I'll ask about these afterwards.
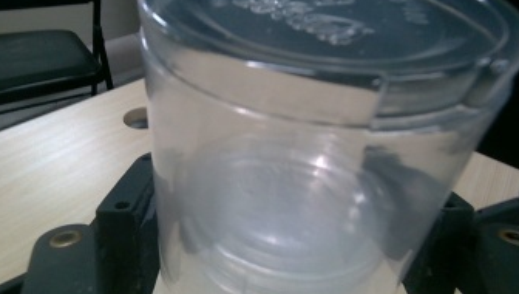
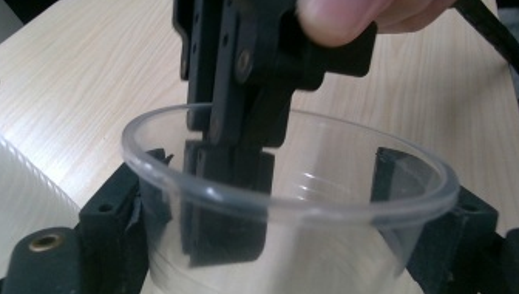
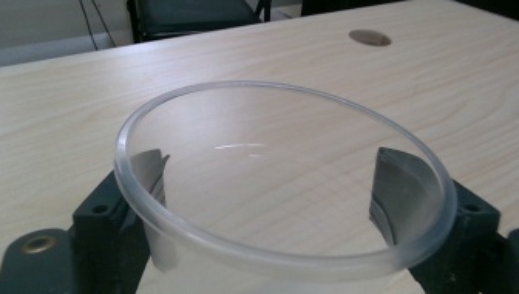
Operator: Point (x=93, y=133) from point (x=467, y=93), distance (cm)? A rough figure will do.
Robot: 32 centimeters
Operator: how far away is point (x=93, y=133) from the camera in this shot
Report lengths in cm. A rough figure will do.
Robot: 22 centimeters
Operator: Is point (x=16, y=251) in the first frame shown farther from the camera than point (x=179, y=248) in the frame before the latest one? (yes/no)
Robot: yes
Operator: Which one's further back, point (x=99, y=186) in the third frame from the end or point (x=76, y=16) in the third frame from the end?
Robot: point (x=76, y=16) in the third frame from the end
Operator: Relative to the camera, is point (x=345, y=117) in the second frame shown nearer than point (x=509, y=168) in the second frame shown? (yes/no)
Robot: no
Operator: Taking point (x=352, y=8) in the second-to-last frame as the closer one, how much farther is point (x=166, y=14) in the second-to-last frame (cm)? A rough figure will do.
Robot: 34 centimeters
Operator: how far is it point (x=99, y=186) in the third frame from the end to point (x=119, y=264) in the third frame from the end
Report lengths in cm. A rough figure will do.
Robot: 27 centimeters
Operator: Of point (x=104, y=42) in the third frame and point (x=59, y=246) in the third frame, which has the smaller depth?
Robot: point (x=59, y=246) in the third frame
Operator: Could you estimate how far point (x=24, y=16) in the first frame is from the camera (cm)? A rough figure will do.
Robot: 118 centimeters
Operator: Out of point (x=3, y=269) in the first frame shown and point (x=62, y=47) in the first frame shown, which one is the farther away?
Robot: point (x=62, y=47) in the first frame shown
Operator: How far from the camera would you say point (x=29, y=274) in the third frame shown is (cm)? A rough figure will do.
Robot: 5 centimeters
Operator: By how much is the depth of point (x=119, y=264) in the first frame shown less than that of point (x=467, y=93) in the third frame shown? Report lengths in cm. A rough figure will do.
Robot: 25 centimeters
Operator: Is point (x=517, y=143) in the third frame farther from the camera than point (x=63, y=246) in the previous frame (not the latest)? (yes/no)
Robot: yes
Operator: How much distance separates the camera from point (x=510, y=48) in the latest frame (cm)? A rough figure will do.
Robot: 41 centimeters
